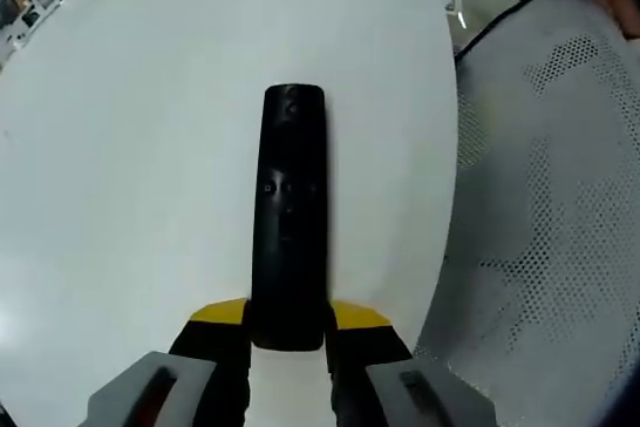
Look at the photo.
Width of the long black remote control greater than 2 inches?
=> no
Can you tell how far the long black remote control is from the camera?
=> Roughly 4.0 inches.
